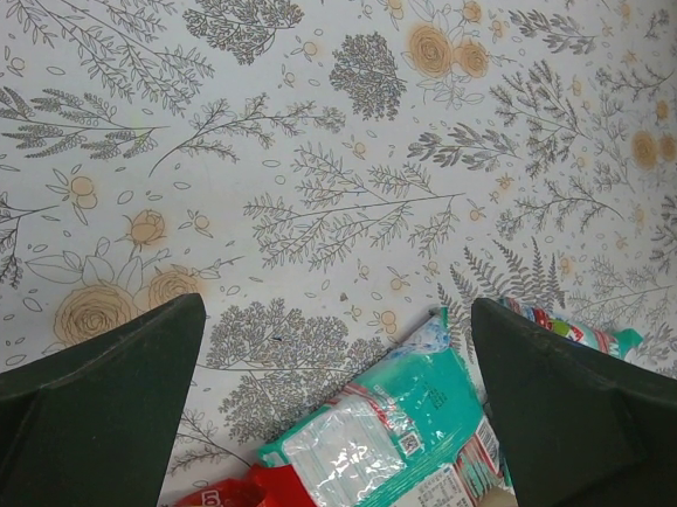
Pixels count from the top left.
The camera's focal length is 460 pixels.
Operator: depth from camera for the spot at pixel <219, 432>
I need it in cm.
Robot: Close to 27 cm.
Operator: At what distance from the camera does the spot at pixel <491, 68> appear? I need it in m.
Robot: Approximately 0.37 m.
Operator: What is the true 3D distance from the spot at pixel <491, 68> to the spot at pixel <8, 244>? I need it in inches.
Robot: 14 in or so.
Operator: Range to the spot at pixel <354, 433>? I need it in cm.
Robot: That's 28 cm.
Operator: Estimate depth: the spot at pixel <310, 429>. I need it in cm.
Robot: It's roughly 27 cm from the lens.
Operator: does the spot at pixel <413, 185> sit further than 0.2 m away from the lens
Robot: Yes
